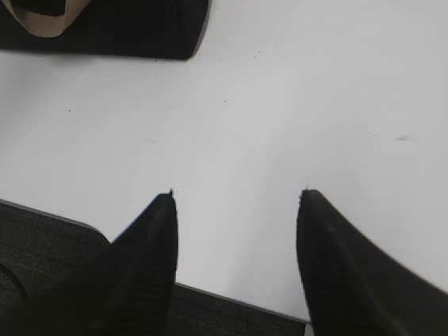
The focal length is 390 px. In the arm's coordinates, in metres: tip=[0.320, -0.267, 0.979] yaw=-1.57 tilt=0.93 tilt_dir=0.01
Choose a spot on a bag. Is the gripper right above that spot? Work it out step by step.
Bag: at (138, 10)
Going straight down, the gripper lands at: (239, 305)
Error right in the picture ≈ -0.091 m
Error up in the picture ≈ 0.249 m
Picture right, in the arm's axes = (cos(yaw), sin(yaw)) = (cos(-1.57), sin(-1.57)) = (0.001, -1.000)
Picture up, in the arm's axes = (-sin(yaw), cos(yaw)) = (1.000, 0.001)
Move = error right × picture right + error up × picture up = -0.091 × (0.001, -1.000) + 0.249 × (1.000, 0.001) = (0.249, 0.091) m
Goal = tip + move = (0.320, -0.267) + (0.249, 0.091) = (0.569, -0.176) m
Distance to move = √(0.249² + 0.091²) = 0.265 m
Lined up (within 0.02 m)? 0.265 ≥ 0.02, so no
